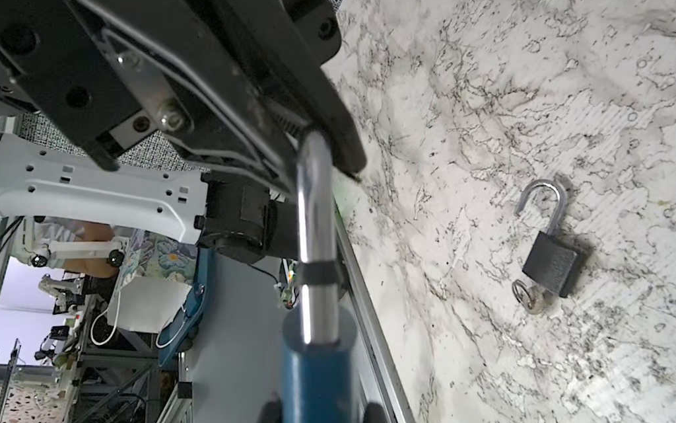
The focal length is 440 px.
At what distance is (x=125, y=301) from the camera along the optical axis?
898mm

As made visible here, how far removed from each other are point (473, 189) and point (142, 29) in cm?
30.4

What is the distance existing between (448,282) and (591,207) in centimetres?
12.4

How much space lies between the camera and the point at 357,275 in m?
0.469

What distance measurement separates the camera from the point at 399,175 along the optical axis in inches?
17.34

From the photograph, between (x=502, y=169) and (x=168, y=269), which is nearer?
(x=502, y=169)

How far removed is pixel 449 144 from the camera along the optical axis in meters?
0.390

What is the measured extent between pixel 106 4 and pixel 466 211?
0.307m

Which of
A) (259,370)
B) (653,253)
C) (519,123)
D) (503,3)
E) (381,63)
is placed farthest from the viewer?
(259,370)

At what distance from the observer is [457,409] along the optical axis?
1.088 ft

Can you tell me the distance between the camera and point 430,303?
0.372 m

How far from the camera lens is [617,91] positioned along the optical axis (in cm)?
27.1

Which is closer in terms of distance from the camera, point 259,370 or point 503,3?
point 503,3

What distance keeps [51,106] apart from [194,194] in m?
0.327

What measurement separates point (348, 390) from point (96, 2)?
0.092 meters

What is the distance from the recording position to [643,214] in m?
0.248

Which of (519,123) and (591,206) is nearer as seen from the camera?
(591,206)

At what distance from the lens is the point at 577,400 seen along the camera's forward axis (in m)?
0.262

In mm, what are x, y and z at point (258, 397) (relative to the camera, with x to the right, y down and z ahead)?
(-106, 229, 607)

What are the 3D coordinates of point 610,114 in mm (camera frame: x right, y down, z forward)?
(169, -57, 272)

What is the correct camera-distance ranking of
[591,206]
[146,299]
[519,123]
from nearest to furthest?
[591,206] → [519,123] → [146,299]

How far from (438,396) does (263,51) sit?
0.318 metres

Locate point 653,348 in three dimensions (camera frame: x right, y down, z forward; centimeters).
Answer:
(16.2, 6.5, 23.5)
